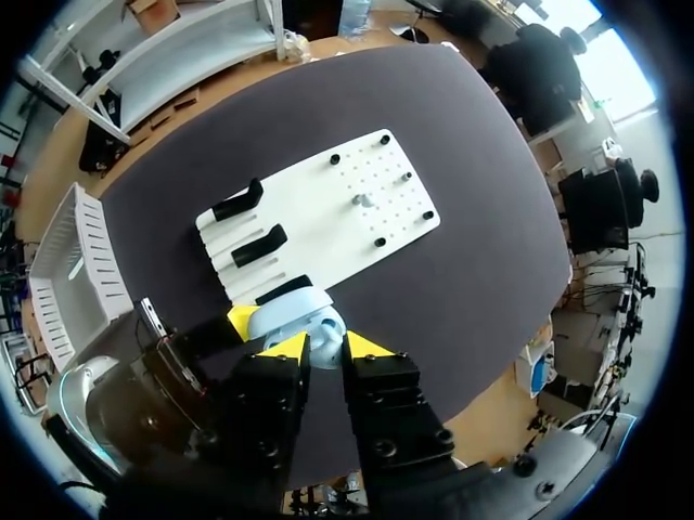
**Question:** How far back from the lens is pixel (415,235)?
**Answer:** Around 0.290 m.

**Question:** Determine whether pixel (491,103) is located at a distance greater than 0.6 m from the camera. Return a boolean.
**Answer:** False

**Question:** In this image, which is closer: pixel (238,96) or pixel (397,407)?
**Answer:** Pixel (397,407).

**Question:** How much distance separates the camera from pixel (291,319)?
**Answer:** Around 0.107 m.

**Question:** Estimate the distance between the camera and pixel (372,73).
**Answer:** Around 0.305 m.

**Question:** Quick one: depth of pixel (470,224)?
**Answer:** Around 0.309 m.

